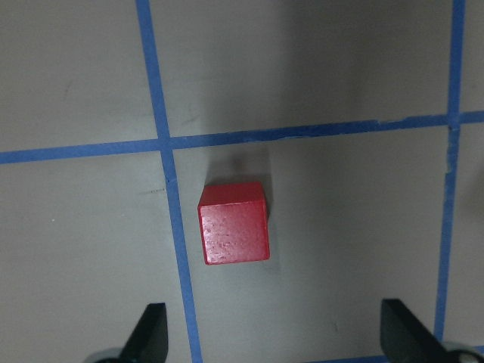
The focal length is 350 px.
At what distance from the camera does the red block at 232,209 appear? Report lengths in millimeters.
220 millimetres
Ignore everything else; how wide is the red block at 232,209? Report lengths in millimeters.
43 millimetres
